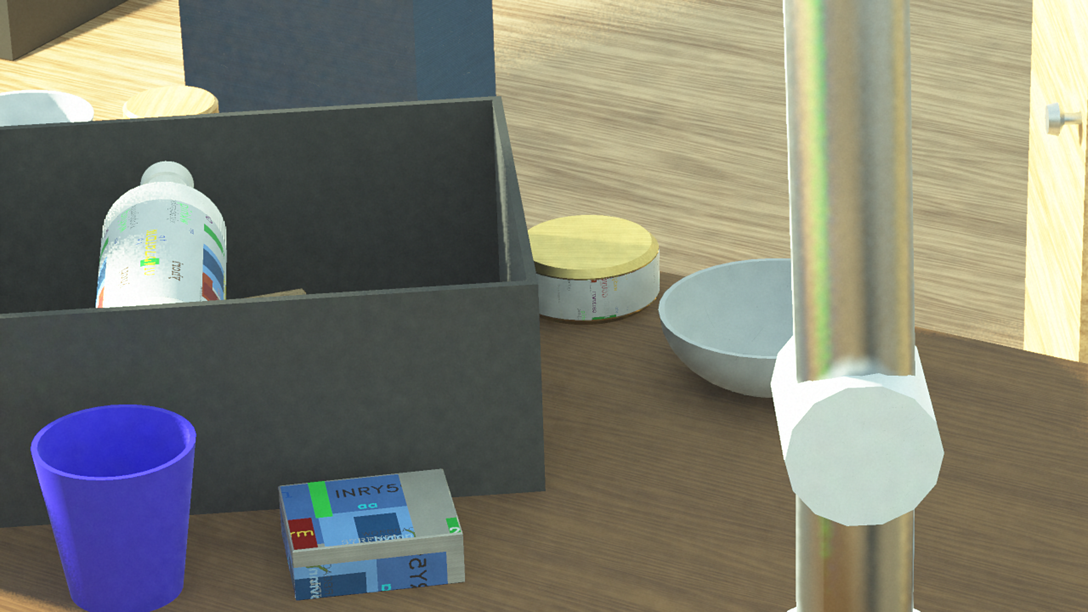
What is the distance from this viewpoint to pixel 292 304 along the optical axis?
1.88 metres

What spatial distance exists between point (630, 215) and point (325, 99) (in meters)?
0.50

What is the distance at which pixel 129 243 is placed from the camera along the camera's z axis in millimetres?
1968

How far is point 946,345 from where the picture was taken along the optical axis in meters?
2.08

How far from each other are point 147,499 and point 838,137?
421 millimetres

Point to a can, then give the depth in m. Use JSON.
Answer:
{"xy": [594, 269], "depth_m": 2.104}

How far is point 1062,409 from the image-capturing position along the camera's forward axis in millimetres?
2003

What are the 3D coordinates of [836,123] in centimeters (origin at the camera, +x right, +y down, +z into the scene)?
(12.5, -7.8, 157.8)

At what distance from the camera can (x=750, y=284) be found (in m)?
2.09

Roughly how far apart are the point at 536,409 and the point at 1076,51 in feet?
4.00

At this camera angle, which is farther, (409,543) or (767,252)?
(767,252)

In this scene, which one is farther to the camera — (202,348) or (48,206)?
(48,206)

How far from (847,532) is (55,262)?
2.115ft

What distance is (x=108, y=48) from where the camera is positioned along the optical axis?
4476 mm

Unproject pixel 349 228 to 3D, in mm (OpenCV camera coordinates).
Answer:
(-113, -45, 2141)

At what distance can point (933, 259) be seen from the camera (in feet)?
12.61

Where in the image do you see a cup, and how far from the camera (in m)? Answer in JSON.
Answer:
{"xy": [119, 503], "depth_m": 1.793}

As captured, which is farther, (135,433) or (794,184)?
(135,433)

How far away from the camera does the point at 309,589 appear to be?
183.7 centimetres
